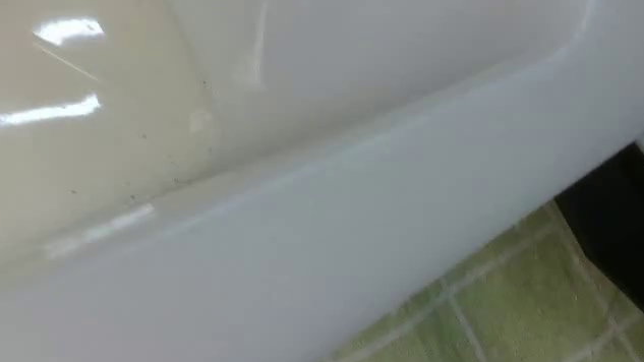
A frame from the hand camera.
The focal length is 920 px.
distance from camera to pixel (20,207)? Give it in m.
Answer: 0.239m
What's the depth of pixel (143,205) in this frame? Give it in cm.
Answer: 24.5cm
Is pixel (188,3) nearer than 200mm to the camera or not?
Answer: no
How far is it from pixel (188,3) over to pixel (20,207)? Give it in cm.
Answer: 7.4cm
